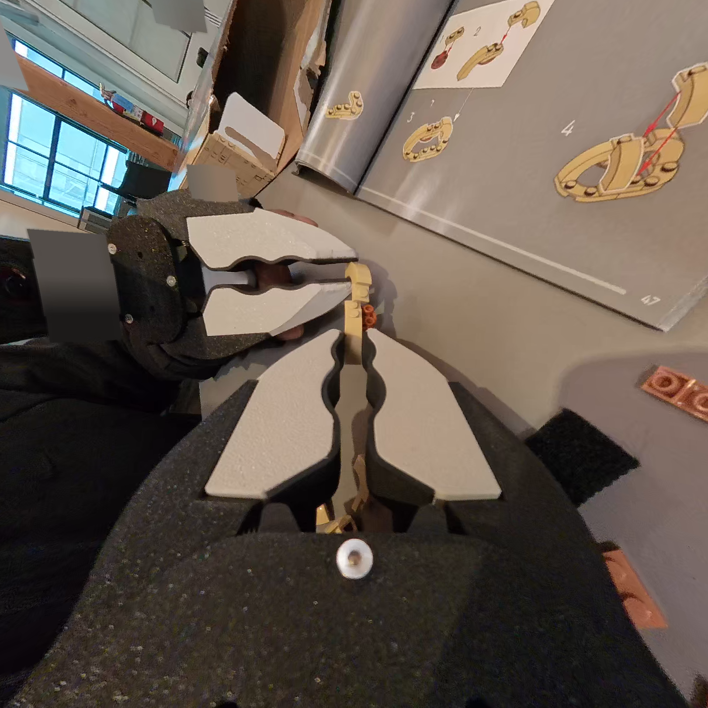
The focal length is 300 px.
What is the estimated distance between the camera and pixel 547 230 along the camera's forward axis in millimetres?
111

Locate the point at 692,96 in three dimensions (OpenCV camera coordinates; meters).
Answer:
(0.101, -0.077, 0.088)

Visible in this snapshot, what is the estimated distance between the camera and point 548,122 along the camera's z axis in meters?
0.119

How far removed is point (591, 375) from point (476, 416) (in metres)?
0.044

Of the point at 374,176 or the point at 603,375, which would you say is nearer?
the point at 603,375

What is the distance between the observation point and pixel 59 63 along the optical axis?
13.125ft

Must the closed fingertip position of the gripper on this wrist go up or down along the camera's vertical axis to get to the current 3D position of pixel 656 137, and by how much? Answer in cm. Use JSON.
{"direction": "up", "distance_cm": 5.8}

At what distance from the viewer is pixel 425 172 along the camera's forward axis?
16.3 cm

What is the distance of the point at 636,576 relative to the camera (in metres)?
0.077

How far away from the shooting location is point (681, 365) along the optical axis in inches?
3.18

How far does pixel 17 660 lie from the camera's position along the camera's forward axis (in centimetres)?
16.7

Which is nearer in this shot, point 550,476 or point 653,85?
point 550,476

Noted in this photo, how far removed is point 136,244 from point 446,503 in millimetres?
196

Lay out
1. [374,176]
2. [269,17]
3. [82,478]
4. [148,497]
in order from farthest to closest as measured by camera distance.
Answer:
[269,17], [82,478], [374,176], [148,497]

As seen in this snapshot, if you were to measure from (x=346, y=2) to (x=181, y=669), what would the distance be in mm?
471

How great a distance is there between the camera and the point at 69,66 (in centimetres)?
411.3

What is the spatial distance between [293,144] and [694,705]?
415mm

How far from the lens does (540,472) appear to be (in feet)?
0.225

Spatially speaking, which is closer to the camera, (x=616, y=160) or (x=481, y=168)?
(x=616, y=160)

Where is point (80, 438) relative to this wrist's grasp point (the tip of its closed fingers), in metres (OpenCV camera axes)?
(-0.253, 0.087, 0.130)

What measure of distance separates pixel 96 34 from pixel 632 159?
7.257 m

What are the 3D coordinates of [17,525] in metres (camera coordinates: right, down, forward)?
(-0.233, 0.119, 0.206)

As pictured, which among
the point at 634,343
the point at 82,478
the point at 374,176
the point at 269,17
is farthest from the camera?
the point at 269,17

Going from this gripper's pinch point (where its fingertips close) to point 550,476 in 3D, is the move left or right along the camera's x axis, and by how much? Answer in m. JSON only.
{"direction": "right", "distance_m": 0.045}

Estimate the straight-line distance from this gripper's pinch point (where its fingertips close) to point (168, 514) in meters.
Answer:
0.102

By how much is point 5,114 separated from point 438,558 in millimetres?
6809

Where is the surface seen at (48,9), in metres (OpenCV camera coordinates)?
(-4.083, -4.600, 3.965)
